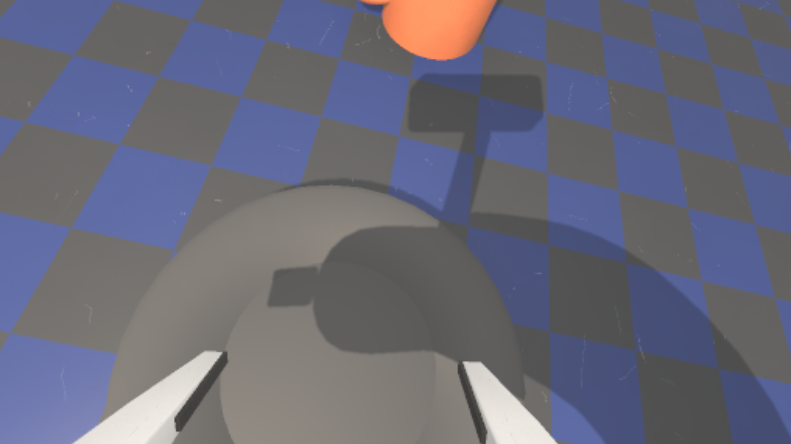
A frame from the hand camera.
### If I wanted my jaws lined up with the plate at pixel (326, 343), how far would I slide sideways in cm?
1.4 left

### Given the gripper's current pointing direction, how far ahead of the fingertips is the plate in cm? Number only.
4.4

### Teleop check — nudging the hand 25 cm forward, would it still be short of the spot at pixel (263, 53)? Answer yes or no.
No.

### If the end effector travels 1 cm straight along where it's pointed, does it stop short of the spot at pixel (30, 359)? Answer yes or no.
Yes.

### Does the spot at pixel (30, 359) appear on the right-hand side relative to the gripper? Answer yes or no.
No.

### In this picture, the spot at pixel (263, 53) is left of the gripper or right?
left

